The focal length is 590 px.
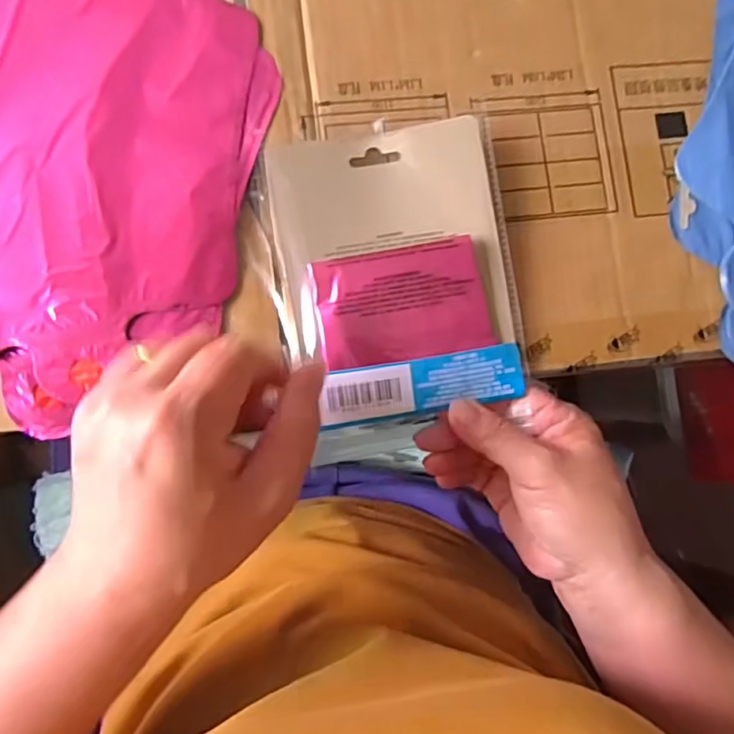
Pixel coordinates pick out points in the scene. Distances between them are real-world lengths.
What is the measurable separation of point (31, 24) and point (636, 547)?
40.5 centimetres

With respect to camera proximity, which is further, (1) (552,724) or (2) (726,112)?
(2) (726,112)

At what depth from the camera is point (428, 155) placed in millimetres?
314

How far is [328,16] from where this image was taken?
32.6cm

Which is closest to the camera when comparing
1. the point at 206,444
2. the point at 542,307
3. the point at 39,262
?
the point at 206,444

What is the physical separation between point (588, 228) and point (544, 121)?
0.066 m

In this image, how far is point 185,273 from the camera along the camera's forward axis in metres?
0.301

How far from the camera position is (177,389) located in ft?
0.659

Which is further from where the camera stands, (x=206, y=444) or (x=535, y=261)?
(x=535, y=261)

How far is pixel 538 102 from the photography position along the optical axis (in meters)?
0.334

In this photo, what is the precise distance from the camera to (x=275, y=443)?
0.221 m

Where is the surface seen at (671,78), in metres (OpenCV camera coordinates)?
(0.178, -0.169, 0.342)

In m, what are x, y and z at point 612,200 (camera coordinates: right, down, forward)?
(0.139, -0.095, 0.332)

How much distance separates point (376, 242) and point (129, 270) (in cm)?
12.7

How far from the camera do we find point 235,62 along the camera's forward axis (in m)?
0.316

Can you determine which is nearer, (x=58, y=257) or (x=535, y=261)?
(x=58, y=257)

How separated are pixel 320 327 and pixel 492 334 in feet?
0.296

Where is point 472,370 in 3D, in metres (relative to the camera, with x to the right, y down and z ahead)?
(0.055, 0.002, 0.305)

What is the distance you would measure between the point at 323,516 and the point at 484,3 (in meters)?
0.327

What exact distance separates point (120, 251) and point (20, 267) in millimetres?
48

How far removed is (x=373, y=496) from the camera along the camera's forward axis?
0.433 metres

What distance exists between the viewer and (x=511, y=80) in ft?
1.097

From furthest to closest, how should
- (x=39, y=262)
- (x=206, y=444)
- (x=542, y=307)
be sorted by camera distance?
(x=542, y=307) → (x=39, y=262) → (x=206, y=444)
